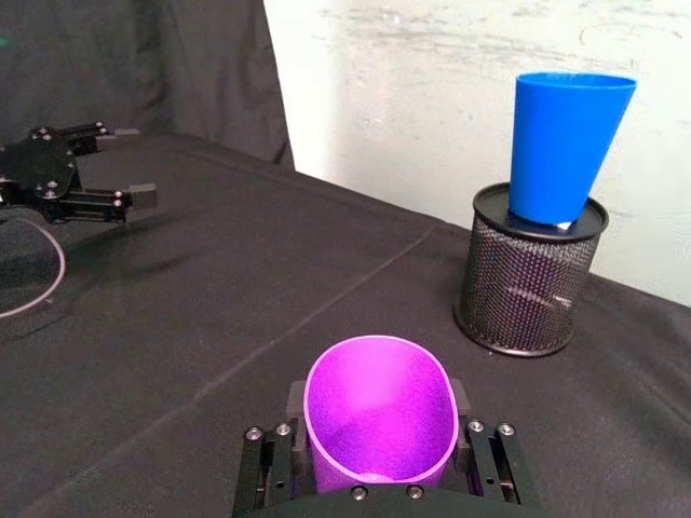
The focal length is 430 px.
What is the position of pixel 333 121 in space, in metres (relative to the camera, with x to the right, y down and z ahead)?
(-0.025, -0.300, 0.922)

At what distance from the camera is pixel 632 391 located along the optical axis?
27.1 cm

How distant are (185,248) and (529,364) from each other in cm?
33.5

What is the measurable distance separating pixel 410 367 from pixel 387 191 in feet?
2.48

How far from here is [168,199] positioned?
0.54 meters

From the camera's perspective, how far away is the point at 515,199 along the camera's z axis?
26.9cm

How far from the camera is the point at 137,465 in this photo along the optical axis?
9.16 inches

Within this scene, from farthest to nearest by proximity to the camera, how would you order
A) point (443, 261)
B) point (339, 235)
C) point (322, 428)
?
point (339, 235), point (443, 261), point (322, 428)

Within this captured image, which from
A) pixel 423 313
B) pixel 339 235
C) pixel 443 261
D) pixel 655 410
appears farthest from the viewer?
pixel 339 235

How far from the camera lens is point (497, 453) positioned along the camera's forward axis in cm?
13.8

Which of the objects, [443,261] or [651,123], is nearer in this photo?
[443,261]

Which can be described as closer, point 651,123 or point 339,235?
point 339,235

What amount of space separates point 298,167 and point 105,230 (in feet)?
2.13

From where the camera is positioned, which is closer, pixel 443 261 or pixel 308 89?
pixel 443 261

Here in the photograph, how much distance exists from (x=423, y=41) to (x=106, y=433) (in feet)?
2.29

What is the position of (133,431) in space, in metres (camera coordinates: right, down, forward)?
(-0.126, 0.102, 0.251)

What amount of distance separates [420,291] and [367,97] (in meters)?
0.57

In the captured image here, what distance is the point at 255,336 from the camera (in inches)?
12.68

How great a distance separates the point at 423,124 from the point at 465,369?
0.57 m

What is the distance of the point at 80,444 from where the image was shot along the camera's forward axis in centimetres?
24.5

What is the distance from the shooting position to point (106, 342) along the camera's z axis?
12.50 inches

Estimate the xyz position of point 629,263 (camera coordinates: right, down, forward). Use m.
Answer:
(0.411, 0.006, 0.607)

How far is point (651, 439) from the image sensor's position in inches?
9.51
